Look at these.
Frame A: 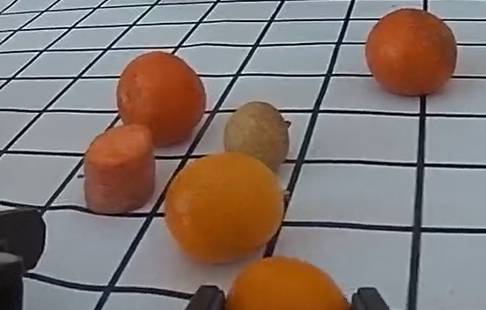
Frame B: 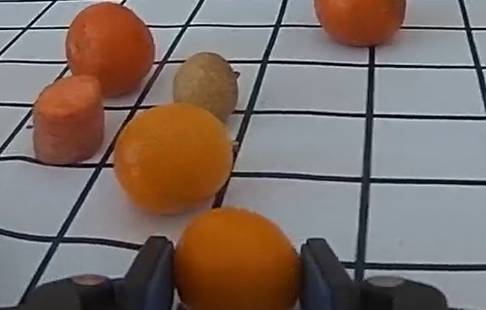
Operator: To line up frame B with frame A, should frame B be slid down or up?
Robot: Down
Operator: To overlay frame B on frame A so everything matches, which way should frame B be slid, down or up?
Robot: Down
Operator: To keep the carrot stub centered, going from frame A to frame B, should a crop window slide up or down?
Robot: Up
